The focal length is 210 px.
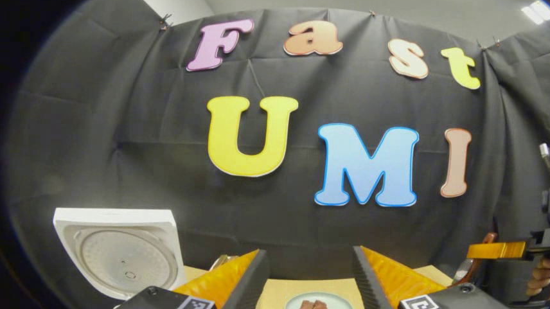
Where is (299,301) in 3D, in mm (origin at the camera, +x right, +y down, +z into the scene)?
(58, 577, 537)

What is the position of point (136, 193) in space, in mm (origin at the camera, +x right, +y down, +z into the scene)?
(-672, 192, 805)

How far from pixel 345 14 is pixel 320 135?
727mm

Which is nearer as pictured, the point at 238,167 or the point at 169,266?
the point at 169,266

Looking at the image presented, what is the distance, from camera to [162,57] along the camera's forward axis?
0.874 meters

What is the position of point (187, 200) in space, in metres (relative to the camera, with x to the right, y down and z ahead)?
(-0.361, 0.205, 0.767)

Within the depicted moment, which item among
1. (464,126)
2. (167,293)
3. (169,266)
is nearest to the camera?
(167,293)

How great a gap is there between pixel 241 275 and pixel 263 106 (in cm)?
70.9

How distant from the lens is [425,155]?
63.5 cm

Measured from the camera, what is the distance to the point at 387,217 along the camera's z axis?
0.650 metres

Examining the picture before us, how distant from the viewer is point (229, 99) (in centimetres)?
77.6

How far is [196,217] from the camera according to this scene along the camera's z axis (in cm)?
76.0

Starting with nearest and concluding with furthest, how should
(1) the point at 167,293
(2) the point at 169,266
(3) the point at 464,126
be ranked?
(1) the point at 167,293, (2) the point at 169,266, (3) the point at 464,126

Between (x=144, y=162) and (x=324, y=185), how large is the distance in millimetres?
787

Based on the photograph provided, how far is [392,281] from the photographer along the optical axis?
8.1cm

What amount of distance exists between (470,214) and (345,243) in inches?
25.74

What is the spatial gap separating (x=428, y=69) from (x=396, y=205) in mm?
693

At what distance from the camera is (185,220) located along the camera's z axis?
76.5 centimetres

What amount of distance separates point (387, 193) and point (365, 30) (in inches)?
32.21

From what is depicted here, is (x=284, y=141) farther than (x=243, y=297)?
Yes

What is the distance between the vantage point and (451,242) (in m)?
0.619

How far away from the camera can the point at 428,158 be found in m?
0.633

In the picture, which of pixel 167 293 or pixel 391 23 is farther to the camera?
pixel 391 23
